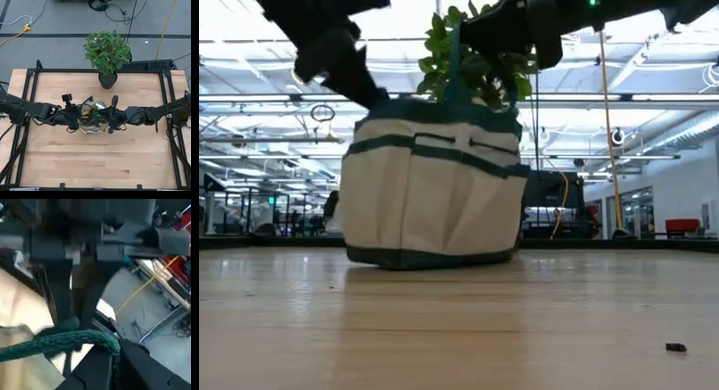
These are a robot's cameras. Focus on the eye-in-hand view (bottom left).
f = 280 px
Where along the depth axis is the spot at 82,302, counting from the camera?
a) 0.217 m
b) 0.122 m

a)

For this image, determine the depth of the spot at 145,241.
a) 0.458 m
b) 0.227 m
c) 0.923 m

b)

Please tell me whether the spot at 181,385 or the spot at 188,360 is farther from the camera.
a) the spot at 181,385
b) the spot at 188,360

b)

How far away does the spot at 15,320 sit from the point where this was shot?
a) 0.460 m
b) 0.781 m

a)

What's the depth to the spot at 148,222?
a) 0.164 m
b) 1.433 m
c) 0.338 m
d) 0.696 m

a)

